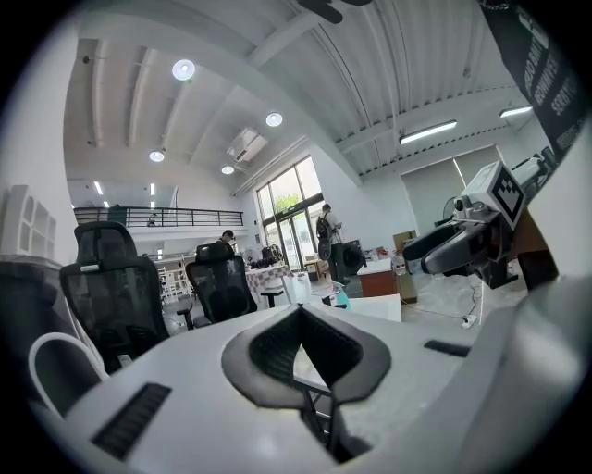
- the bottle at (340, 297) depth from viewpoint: 0.8 meters
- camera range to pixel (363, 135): 2.0 meters
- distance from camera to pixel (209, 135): 4.3 meters
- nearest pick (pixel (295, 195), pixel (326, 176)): pixel (326, 176)
